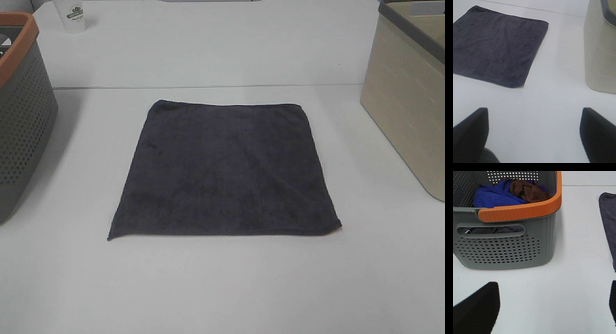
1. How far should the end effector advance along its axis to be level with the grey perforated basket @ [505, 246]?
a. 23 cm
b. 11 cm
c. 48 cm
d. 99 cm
a. 23 cm
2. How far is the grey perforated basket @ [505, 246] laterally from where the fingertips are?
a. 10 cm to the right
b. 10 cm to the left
b. 10 cm to the left
